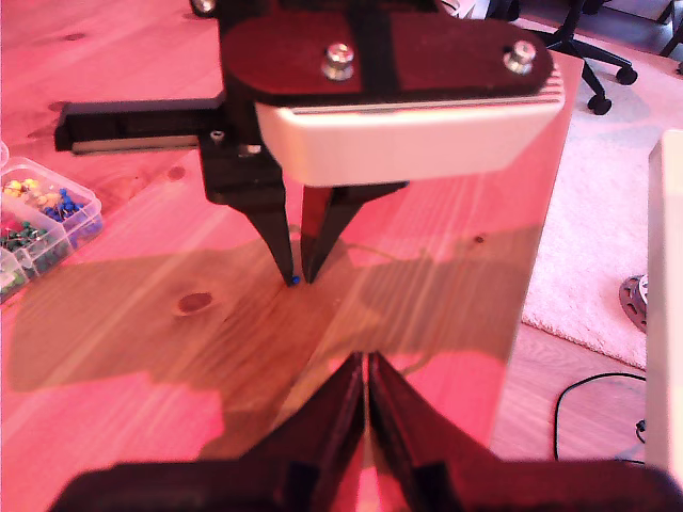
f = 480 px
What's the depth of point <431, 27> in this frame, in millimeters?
103 millimeters
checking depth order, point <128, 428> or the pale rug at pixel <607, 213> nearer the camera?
point <128, 428>
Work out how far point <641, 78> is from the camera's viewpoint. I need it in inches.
79.7 inches
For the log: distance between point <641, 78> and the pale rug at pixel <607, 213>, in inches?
40.8 inches
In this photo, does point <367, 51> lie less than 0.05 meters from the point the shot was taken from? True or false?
false
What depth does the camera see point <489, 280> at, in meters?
0.269 meters
